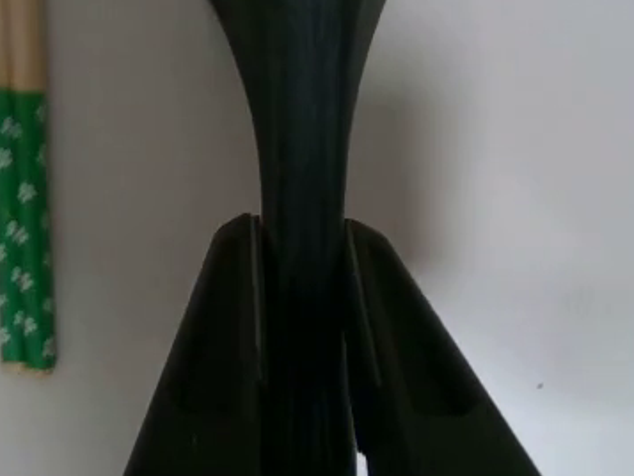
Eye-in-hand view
(1) Depth reading at the spot at (446, 253)? In cm, please.
Solution: 16.2 centimeters
(2) From the spot at (626, 347), how far is the spot at (471, 331)? In cm, please.
Solution: 4.5 centimeters
(3) How far apart, point to point, are the spot at (363, 166) and the spot at (176, 18)? In cm, please.
Solution: 6.0 centimeters
(4) Determine the additional camera distance of the spot at (199, 244) over the spot at (233, 293). In cm, please.
Solution: 5.7 centimeters
(5) how far the spot at (446, 253) from the spot at (233, 293)
In cm, please.
Solution: 8.0 centimeters
(6) Give me the range from the camera to the spot at (176, 18). In cm, please.
Solution: 14.1 centimeters
(7) distance from camera to the spot at (363, 166)? In cm, please.
Solution: 15.4 centimeters
(8) Is the camera more than 40 centimeters away from the spot at (471, 331)?
Solution: Nope
